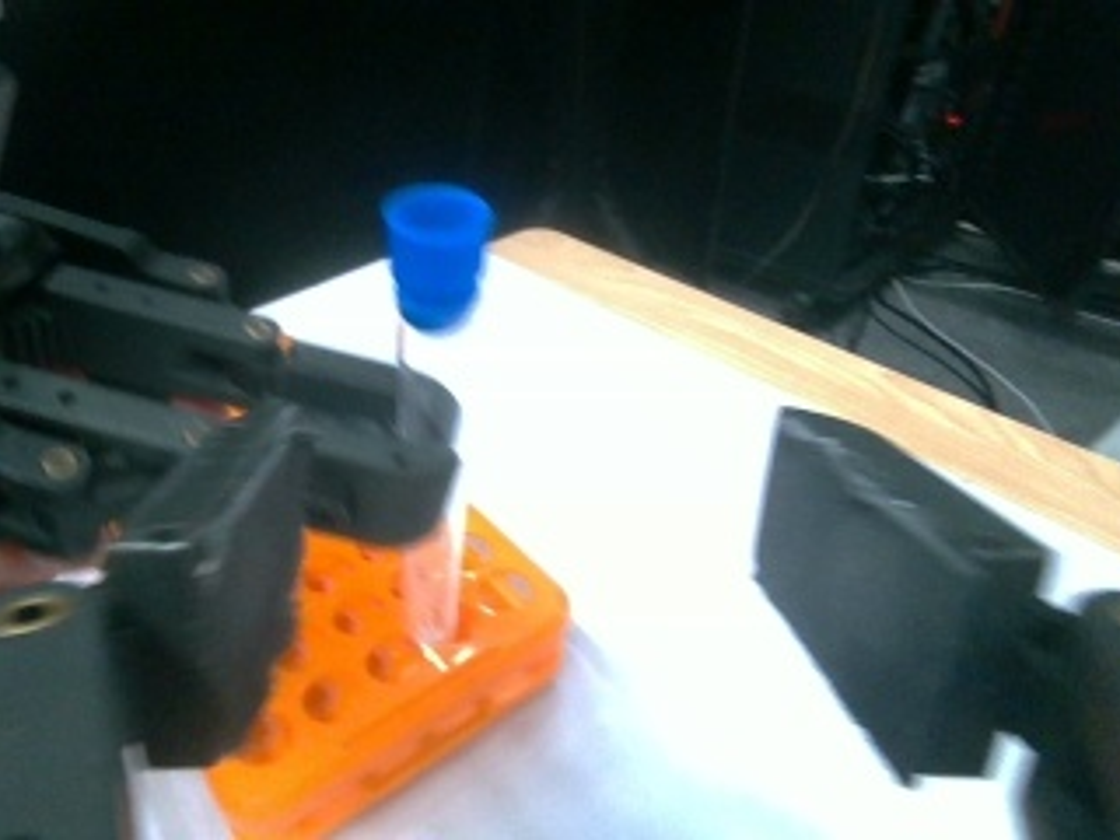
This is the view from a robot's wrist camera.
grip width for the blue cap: 0.5 inches
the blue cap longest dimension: 0.9 inches
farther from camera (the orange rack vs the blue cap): The orange rack
